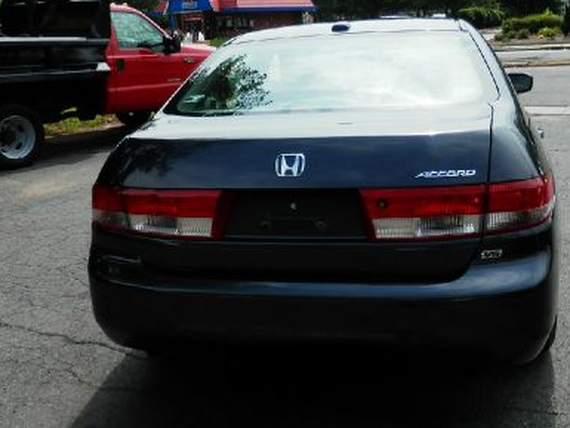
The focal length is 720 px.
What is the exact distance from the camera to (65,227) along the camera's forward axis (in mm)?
5874

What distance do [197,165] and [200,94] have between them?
0.89 metres

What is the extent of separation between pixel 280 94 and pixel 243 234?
0.85 meters

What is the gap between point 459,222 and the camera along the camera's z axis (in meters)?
2.39

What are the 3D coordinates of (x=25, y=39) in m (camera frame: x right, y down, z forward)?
(-3.03, -2.05, 8.33)

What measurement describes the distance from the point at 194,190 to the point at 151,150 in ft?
0.95

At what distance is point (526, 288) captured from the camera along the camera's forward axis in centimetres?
239

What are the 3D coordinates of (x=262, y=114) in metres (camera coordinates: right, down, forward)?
(-0.09, -0.40, 2.87)

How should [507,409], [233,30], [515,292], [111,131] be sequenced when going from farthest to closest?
[233,30] → [111,131] → [507,409] → [515,292]

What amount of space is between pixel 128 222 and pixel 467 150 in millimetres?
1250

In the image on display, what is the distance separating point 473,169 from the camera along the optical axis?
239 cm

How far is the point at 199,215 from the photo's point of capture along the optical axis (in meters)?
2.56

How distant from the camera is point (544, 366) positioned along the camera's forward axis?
10.7ft

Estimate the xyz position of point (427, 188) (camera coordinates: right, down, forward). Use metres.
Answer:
(0.47, -0.08, 2.38)

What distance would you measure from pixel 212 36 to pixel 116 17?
50.7 meters

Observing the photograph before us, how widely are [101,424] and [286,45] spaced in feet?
6.50

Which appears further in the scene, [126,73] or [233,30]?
[233,30]

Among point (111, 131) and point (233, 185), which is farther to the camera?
point (111, 131)

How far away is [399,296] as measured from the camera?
2385 millimetres

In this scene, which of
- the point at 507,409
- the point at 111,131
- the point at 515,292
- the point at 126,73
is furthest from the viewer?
the point at 111,131

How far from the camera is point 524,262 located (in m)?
2.43

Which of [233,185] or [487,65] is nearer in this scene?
[233,185]

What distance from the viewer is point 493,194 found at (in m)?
2.39
